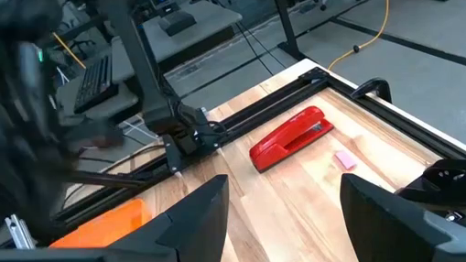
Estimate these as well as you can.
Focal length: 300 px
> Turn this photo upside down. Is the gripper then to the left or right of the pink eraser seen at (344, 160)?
Right.
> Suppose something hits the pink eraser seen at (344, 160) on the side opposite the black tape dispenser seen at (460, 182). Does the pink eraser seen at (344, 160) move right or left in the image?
Right.
